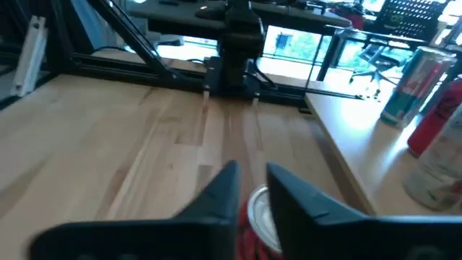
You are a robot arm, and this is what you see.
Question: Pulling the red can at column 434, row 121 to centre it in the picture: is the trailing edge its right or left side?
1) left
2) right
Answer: 2

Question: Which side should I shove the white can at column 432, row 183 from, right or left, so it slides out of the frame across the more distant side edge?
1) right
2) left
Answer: 1

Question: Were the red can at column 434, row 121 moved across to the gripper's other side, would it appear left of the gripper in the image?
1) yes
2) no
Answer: 1

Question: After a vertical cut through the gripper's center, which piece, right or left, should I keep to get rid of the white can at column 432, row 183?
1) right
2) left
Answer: 2

